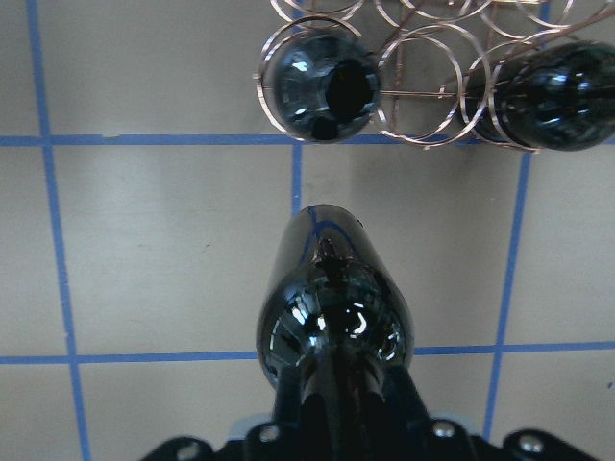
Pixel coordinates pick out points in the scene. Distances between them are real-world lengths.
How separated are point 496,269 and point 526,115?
22.4 cm

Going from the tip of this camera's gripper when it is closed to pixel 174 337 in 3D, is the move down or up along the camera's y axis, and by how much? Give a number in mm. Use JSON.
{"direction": "down", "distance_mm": 61}

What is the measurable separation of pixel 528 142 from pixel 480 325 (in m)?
0.247

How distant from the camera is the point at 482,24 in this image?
0.424m

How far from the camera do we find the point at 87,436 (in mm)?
516

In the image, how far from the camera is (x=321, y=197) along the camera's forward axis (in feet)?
1.509

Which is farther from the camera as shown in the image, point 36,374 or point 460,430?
point 36,374

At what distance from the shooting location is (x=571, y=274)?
0.500 meters

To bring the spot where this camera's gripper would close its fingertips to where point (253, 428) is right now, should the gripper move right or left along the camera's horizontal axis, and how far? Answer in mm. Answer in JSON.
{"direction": "left", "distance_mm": 26}

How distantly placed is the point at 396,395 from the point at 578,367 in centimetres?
51.1

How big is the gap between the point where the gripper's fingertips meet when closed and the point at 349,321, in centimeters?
3.0

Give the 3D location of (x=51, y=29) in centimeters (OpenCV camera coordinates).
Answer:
(-24.1, -18.3, 40.5)

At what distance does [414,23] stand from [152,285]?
0.374 m

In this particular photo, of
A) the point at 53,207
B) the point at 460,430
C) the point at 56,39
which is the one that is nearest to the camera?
the point at 460,430

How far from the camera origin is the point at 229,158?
1.459 ft

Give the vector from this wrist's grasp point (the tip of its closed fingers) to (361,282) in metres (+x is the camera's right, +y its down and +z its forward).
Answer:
(0.010, -0.036, 0.035)

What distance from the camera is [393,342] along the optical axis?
0.615 feet

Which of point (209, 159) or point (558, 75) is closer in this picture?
point (558, 75)

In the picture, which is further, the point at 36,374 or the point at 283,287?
the point at 36,374

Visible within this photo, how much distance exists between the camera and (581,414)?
0.552 m

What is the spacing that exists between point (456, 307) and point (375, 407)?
401 millimetres

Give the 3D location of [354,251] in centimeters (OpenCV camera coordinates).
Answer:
(2.1, 1.2, 23.2)

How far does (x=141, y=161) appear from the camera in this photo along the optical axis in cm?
44.0

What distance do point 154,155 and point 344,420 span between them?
379 mm

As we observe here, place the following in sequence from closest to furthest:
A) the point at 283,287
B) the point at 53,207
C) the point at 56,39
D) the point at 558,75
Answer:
1. the point at 283,287
2. the point at 558,75
3. the point at 56,39
4. the point at 53,207

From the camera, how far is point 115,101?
0.425 metres

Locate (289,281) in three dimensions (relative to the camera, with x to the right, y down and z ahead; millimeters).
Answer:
(-11, 25, 204)
